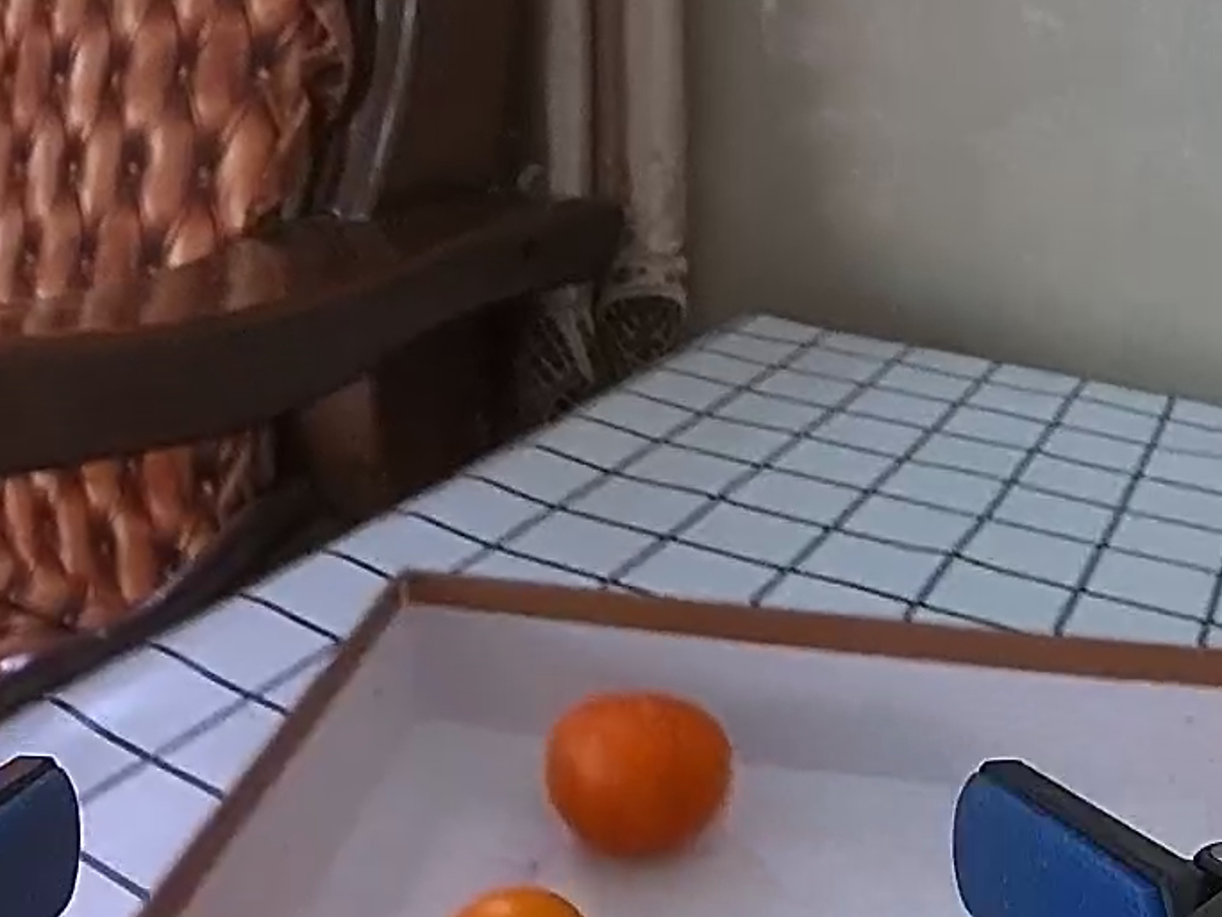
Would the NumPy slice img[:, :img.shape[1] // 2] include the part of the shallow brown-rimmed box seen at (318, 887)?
yes
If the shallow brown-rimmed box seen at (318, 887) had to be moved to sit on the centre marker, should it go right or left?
right
